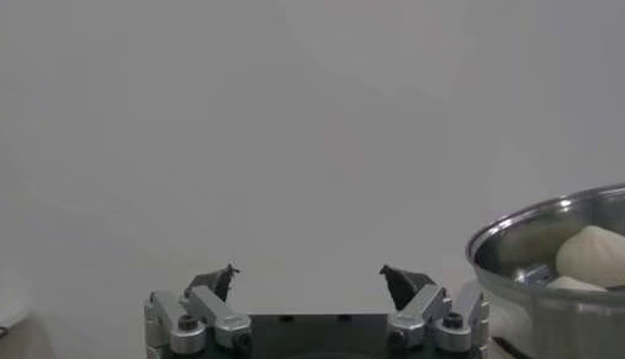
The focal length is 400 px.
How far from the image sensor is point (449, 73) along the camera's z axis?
2.150ft

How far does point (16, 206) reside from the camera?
2.048ft

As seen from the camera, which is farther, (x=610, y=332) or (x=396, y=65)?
(x=396, y=65)

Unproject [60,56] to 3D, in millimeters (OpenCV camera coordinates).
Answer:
(-396, -192, 603)

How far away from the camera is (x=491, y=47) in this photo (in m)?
0.66

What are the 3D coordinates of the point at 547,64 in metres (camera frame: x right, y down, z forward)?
(0.378, -0.186, 0.669)

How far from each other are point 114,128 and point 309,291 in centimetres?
41.5

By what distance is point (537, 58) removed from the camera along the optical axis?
0.67 m

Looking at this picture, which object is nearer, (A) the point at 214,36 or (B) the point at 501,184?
(A) the point at 214,36

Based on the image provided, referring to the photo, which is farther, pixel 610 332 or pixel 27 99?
pixel 27 99

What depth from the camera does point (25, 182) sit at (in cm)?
62.1

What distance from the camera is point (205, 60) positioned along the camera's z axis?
620 mm

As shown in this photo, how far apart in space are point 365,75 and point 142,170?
38.9 centimetres

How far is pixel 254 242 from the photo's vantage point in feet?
2.16

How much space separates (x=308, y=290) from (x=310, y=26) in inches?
16.81

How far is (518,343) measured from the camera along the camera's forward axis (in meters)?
0.33

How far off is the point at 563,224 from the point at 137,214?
0.60m

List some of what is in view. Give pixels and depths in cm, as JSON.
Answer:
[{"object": "steamer", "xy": [531, 243], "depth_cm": 46.5}, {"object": "baozi", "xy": [601, 255], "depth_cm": 41.5}]
